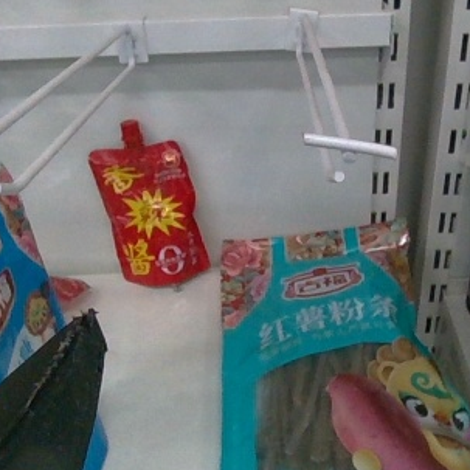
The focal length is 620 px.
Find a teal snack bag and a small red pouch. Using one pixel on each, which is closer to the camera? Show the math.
Teal snack bag: at (362, 435), depth: about 43.3 cm
Small red pouch: at (152, 222), depth: about 63.1 cm
Depths: 43.3 < 63.1
Closer to the camera: teal snack bag
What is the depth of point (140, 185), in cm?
61.7
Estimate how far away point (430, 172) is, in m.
0.670
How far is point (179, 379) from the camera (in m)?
0.544
